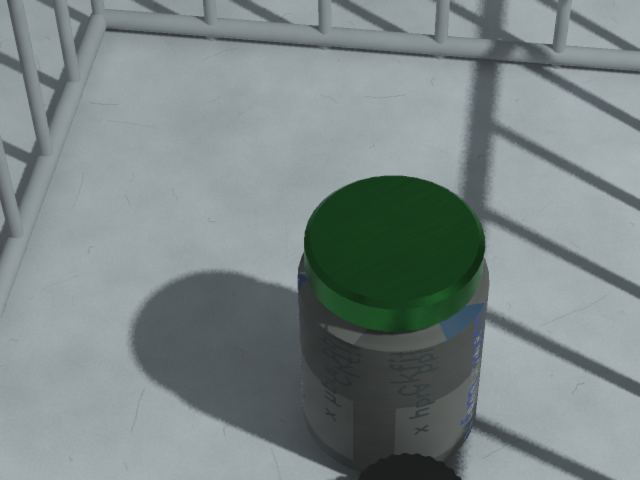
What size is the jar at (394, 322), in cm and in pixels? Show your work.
True span ≈ 9.8 cm
Opposite edges: (389, 175), (399, 454)
Span in the image = √((399 - 389)² + (454 - 175)²) = 279 px
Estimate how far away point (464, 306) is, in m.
0.487
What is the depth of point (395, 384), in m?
0.497
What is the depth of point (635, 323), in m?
0.590
